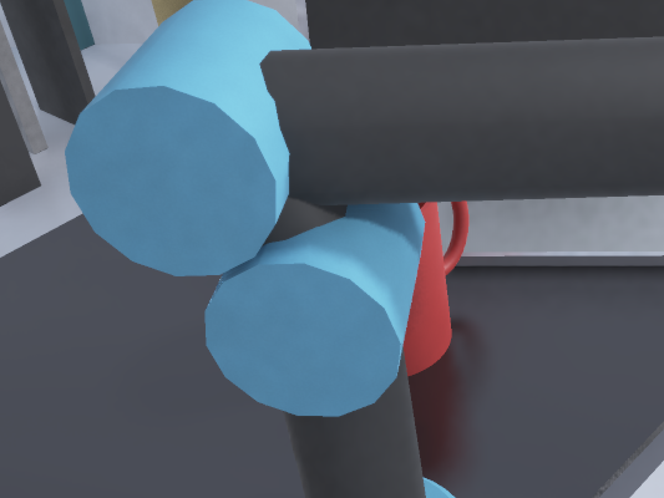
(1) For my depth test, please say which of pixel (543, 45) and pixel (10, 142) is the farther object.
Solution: pixel (10, 142)
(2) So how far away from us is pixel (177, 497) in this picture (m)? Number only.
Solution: 0.496
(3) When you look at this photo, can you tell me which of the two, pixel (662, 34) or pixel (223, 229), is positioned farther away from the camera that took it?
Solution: pixel (662, 34)
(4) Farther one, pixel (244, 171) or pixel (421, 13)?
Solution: pixel (421, 13)
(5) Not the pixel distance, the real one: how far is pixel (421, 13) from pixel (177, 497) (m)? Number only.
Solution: 0.485
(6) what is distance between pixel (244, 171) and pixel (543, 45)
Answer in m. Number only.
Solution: 0.103
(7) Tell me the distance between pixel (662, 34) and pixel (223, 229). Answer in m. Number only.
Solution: 0.590
